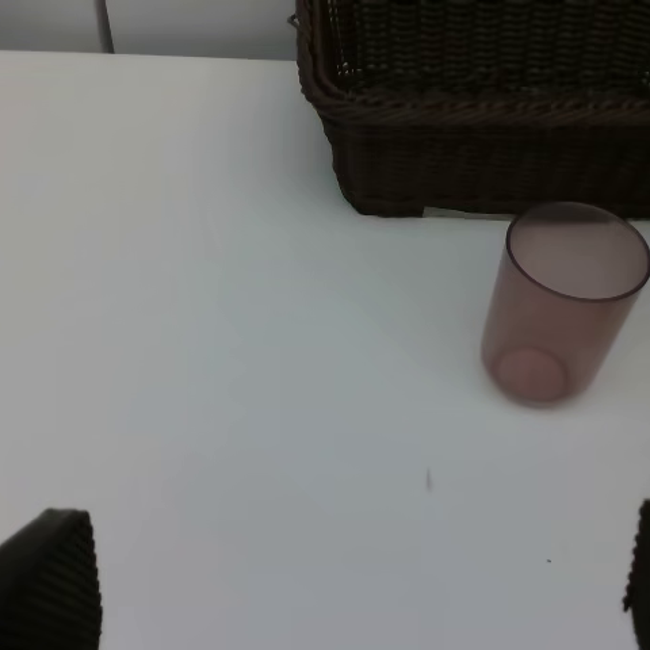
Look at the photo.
Hit the dark basket at (507, 107) from its right side, as seen in the image: would it move toward the picture's middle? Answer in JSON.
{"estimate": "yes"}
To slide the mauve cup to the nearest side edge of the photo, which way should it move, right or left? Answer in JSON.
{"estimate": "right"}
Which side of the mauve cup is its near side to the gripper, left or right, as the camera sees it? Answer in JSON.
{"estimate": "left"}
